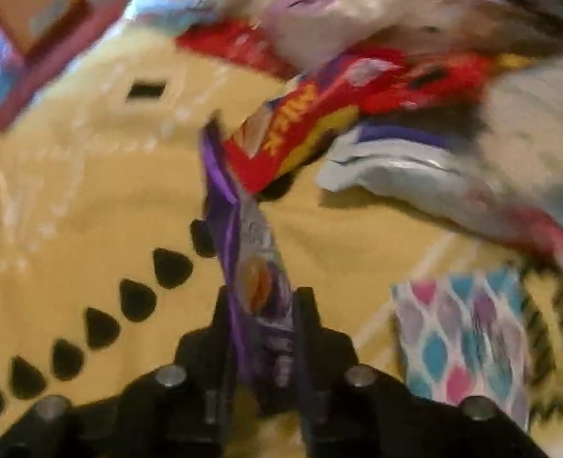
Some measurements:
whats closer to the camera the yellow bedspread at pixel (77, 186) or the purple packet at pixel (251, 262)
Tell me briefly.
The purple packet is closer.
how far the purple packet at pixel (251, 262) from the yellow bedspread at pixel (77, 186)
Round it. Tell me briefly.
About 0.12 m, straight-line.
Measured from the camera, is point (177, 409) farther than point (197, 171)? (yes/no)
No
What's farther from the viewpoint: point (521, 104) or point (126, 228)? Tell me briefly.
It's point (126, 228).
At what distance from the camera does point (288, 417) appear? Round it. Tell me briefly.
It's 0.11 m away.
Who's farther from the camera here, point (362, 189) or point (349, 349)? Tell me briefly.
My answer is point (362, 189).
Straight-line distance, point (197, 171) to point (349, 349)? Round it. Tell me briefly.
About 0.11 m apart.
